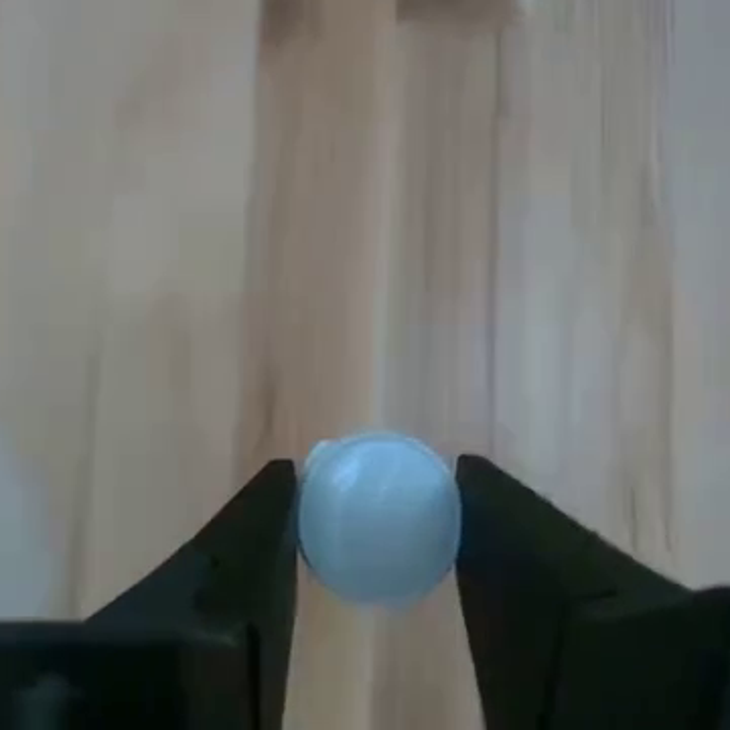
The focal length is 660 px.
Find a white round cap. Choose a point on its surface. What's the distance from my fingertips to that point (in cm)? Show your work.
Where the fingertips would meet: pixel (343, 480), depth ≈ 10.9 cm
White round cap: pixel (378, 495), depth ≈ 9.3 cm
Ahead = object depth - fingertip depth = 9.3 - 10.9 = -1.6 cm
Right of the fingertips ≈ 0.3 cm
Down from the fingertips ≈ 0.0 cm
Distance = sqrt(ahead^2 + right^2 + down^2) = sqrt((-1.6)^2 + 0.3^2 + 0.0^2) = 1.6 cm
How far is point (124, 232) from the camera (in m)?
0.206
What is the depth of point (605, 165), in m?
0.205
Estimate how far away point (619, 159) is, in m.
0.205
